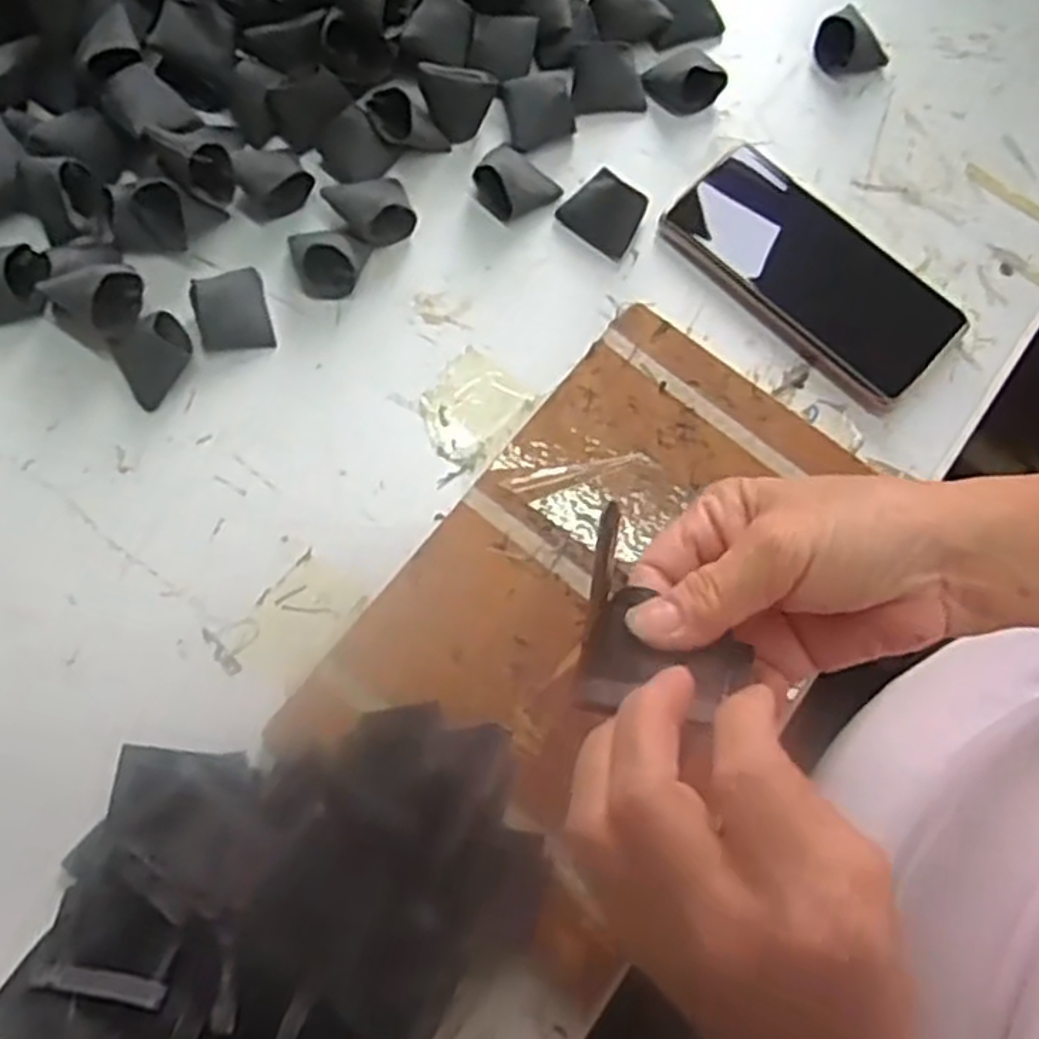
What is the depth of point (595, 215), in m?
0.485
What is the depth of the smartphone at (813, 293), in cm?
49.6
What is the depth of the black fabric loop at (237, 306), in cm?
46.3
